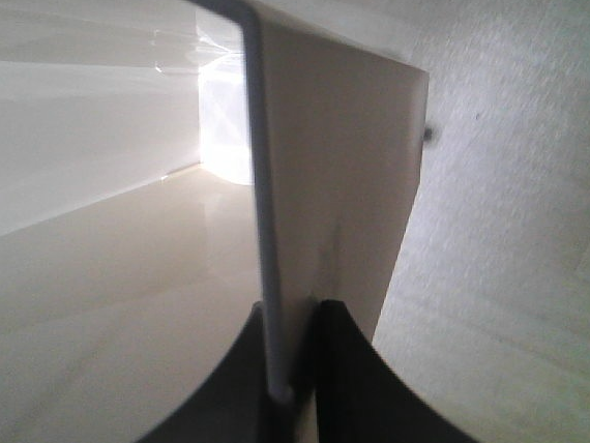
Of point 364,214 and point 175,440, the one with the larger depth is point 364,214.
The image puts point 24,166 at a depth of 37.8 cm.
From point 561,195 to point 175,440 it is 78.6 cm.
Between point 39,148 and point 561,195, the object deeper in the scene is point 561,195.
The direct distance between point 589,74 and point 39,148 works out to 69.9 cm.
Point 341,167 lies at roughly 11.2 cm from the camera.
